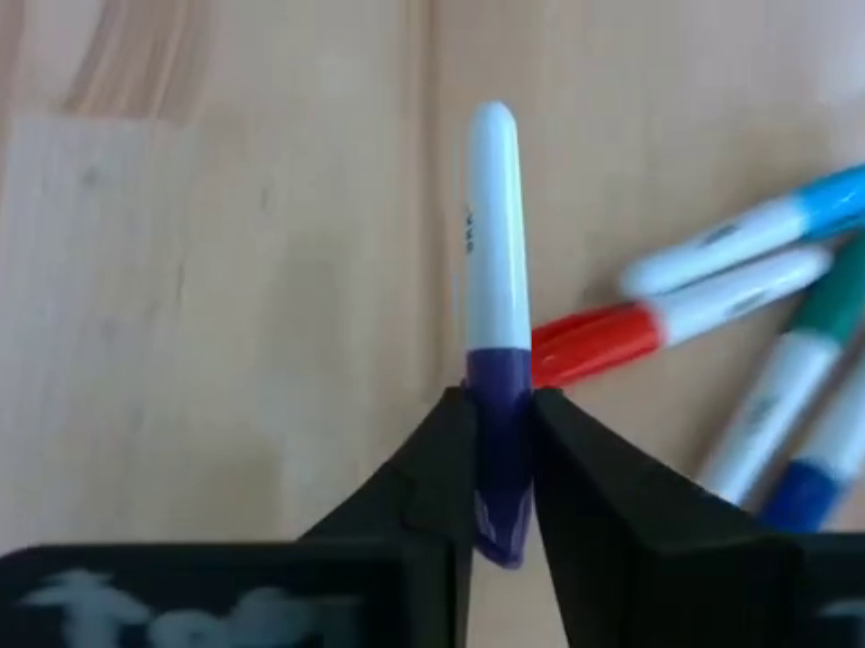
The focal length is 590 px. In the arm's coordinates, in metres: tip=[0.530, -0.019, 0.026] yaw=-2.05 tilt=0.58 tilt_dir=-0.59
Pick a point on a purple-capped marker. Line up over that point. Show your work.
Purple-capped marker: at (496, 270)
Spot straight below the gripper: (512, 422)
Error right in the image: about -0.003 m
Error up in the image: about 0.028 m
Image right, in the arm's axes = (cos(yaw), sin(yaw)) = (cos(-2.05), sin(-2.05)) = (-0.461, -0.887)
Image up, in the arm's axes = (-sin(yaw), cos(yaw)) = (0.887, -0.461)
Move = error right * image right + error up * image up = -0.003 * (-0.461, -0.887) + 0.028 * (0.887, -0.461) = (0.026, -0.010) m
Goal = tip + move = (0.530, -0.019) + (0.026, -0.010) = (0.556, -0.029) m
Length of the move = sqrt(0.026^2 + (-0.010)^2) = 0.028 m
Lined up to begin with (within 0.02 m)? 0.028 >= 0.02, so no
